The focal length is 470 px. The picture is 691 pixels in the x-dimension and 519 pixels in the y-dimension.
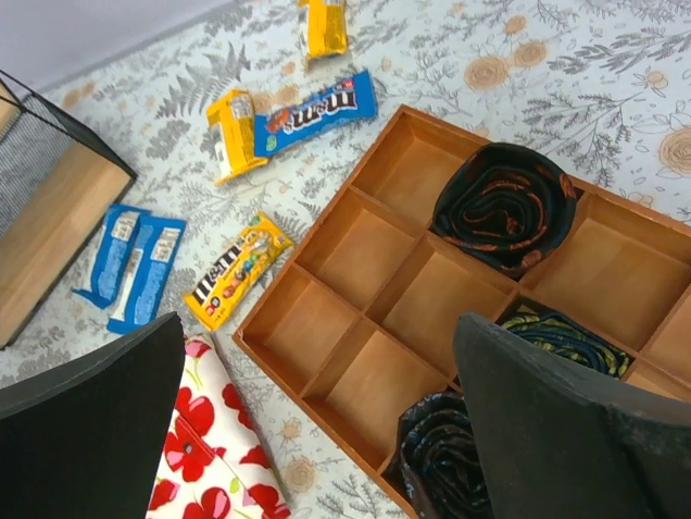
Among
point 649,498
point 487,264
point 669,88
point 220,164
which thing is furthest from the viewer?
point 220,164

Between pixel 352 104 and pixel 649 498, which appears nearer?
pixel 649 498

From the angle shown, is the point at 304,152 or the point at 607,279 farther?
the point at 304,152

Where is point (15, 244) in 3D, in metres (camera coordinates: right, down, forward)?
(-0.475, -0.022, 0.647)

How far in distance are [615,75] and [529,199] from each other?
0.15 meters

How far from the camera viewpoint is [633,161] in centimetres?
38.0

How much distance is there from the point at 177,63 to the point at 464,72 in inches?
16.10

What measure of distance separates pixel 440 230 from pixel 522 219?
2.38 inches

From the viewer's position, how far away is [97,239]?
600 millimetres

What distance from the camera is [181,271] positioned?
0.53 meters

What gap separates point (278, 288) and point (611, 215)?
0.881 feet

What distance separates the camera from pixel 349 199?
0.43 m

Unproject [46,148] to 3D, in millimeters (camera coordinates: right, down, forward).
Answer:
(-477, -177, 721)

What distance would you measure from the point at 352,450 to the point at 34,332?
1.601ft

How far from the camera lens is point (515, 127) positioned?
0.43 metres

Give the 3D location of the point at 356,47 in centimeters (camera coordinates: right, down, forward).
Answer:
(1.2, -23.8, 53.0)

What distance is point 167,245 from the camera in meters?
0.54

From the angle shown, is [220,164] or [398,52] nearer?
[398,52]

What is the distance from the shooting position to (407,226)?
0.41m

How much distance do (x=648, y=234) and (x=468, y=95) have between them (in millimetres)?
205

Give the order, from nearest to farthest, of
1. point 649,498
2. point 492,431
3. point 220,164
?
point 649,498, point 492,431, point 220,164

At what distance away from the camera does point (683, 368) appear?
1.045 ft

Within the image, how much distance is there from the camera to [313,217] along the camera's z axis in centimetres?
48.0
